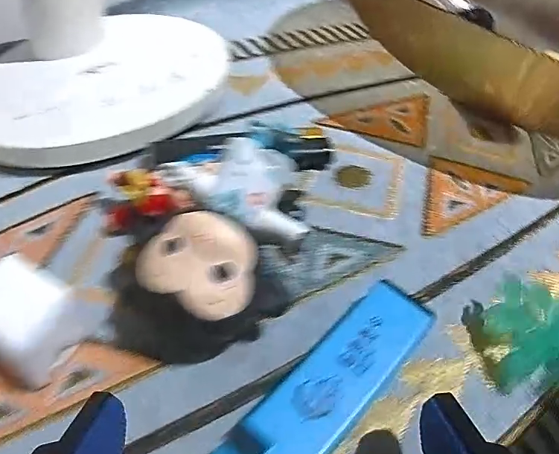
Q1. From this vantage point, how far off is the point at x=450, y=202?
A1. 19.9 centimeters.

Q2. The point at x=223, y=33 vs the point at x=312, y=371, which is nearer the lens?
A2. The point at x=312, y=371.

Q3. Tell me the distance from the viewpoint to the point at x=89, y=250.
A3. 16.4 centimeters.

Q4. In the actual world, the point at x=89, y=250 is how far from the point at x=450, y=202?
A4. 15.6 centimeters.

